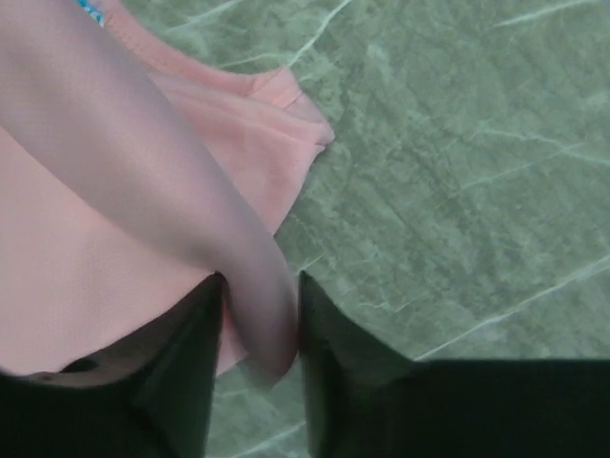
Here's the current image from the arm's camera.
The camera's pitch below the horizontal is 72°.
